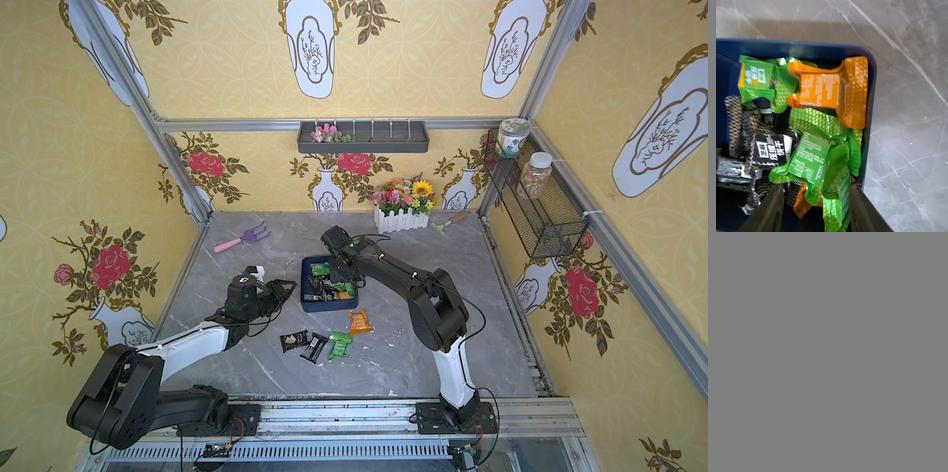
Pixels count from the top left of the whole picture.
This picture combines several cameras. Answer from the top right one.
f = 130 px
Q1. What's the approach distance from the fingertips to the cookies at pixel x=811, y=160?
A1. Along the gripper's pointing direction, the cookies at pixel x=811, y=160 lies ahead of the fingertips by 3.9 cm.

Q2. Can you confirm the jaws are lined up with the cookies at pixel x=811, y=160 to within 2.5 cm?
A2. yep

